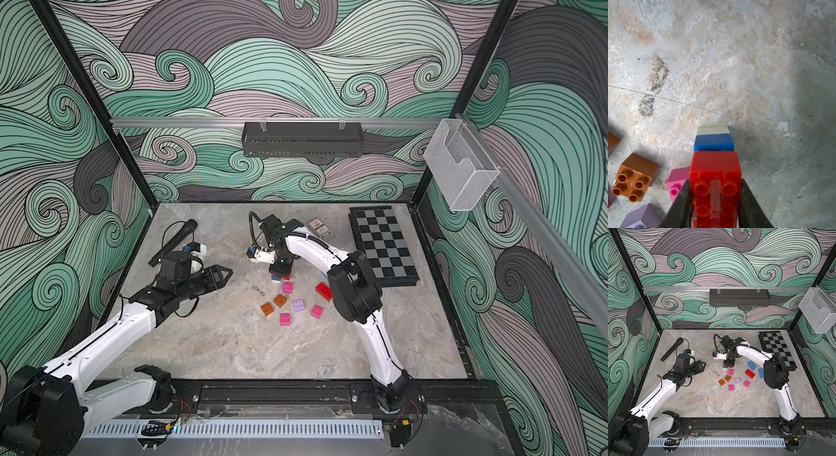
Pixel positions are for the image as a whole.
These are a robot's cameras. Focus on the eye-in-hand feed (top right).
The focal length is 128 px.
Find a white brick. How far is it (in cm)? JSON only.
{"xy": [713, 130], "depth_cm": 12.5}
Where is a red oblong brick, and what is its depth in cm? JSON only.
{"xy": [715, 169], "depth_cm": 7.5}
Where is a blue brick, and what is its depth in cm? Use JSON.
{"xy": [713, 142], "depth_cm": 10.4}
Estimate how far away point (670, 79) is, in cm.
12.1
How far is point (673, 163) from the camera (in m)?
0.14
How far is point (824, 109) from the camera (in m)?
0.14
